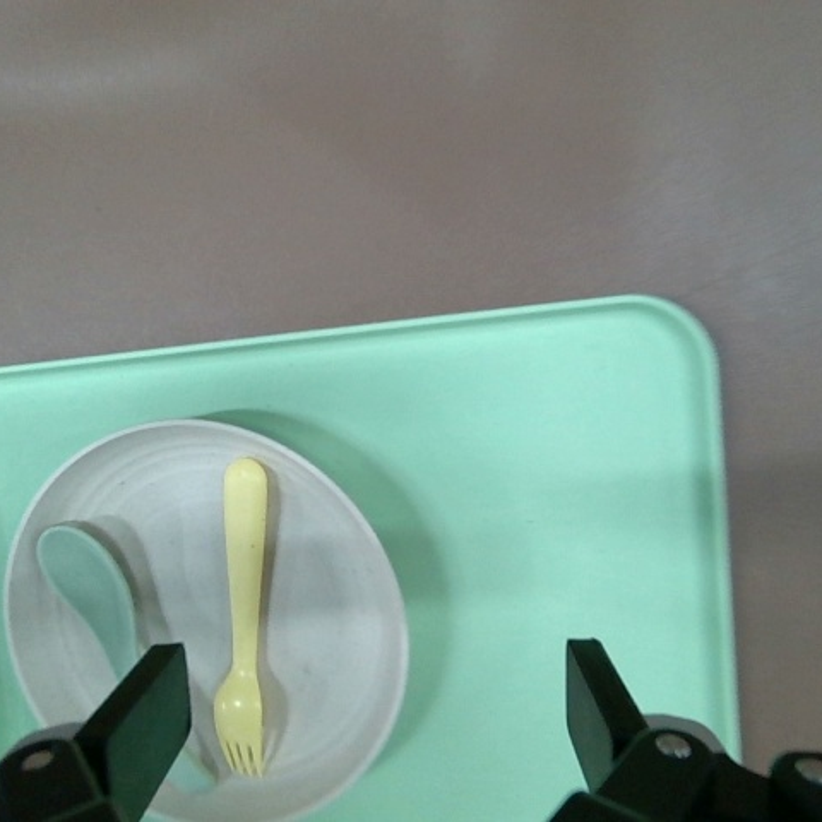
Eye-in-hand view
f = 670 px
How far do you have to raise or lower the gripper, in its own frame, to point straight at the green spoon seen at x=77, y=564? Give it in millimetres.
Down 30 millimetres.
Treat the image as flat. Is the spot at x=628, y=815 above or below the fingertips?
Below.
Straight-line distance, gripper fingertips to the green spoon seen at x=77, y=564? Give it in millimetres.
218 millimetres.
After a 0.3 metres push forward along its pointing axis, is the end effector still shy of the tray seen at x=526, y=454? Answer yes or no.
No.
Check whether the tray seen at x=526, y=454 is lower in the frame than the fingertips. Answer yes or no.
No.
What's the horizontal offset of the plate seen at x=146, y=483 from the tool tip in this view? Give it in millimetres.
Left 121 millimetres.
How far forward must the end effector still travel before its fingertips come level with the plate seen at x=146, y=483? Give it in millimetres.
158 millimetres.
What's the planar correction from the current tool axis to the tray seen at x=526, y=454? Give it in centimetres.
Right 5.9 centimetres / up 2.6 centimetres.
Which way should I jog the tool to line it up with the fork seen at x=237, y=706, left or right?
Left.
